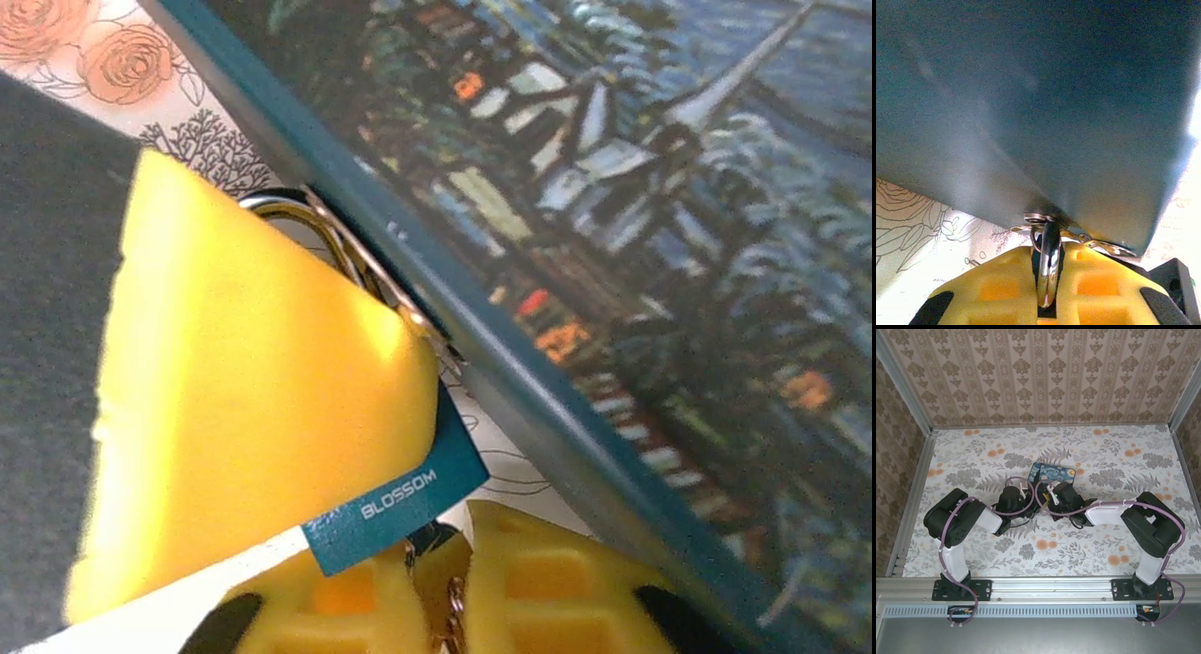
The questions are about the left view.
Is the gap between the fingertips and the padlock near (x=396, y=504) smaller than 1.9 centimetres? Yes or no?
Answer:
No.
